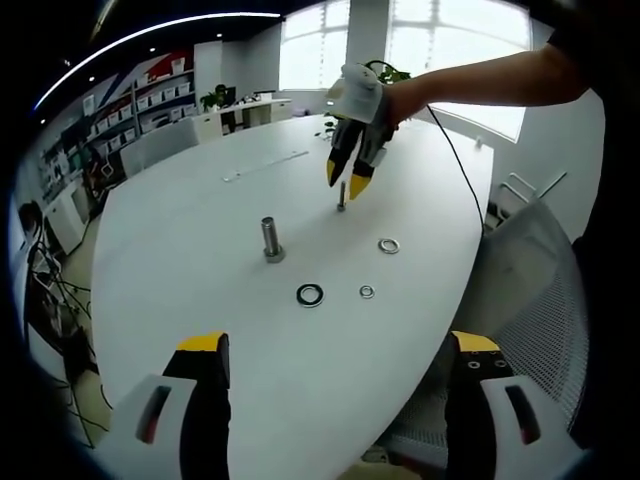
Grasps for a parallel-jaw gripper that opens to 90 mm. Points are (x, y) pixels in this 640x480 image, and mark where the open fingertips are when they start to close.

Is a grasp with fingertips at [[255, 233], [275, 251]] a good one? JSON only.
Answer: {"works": true}

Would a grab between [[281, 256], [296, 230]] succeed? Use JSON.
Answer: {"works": false, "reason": "misses"}

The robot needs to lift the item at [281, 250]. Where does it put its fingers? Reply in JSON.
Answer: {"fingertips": [[254, 247], [287, 231]]}

